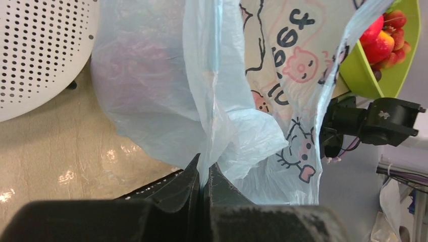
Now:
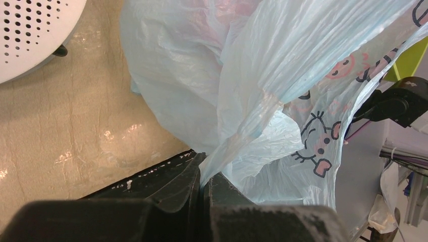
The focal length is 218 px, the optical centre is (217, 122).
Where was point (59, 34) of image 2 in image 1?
[71, 73]
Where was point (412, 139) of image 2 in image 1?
[406, 155]
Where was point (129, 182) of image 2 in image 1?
[127, 198]
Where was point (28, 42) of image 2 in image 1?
[46, 81]
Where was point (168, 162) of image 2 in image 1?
[164, 180]
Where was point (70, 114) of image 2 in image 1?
[77, 137]
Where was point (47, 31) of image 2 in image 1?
[62, 71]
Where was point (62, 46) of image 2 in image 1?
[73, 81]
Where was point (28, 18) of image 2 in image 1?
[48, 62]
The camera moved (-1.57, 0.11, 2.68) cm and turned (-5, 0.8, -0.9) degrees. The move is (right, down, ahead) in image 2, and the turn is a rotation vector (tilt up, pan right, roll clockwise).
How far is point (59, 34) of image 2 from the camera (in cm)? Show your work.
In image 1: (71, 73)
Lens distortion: small
With the camera's turn undone = (71, 73) rotated by (5, -0.8, 0.9) degrees = (64, 50)
Shift in y = 50 - 34 = 16 px
Pixels from centre = 50 - 122 = -72 px
Depth = (focal length * move down - pixels from centre * move ahead) / shift = (218 * 0.11 - (-72) * 2.68) / 16 = (23.98 - (-192.96)) / 16 = 216.94 / 16 = 13.6 cm
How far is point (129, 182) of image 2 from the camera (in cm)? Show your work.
In image 1: (127, 198)
Lens distortion: small
With the camera's turn undone = (127, 198) rotated by (5, -0.8, 0.9) degrees = (125, 176)
Shift in y = 176 - 182 = -6 px, too small to triangulate
Estimated depth ~ 25.0 cm
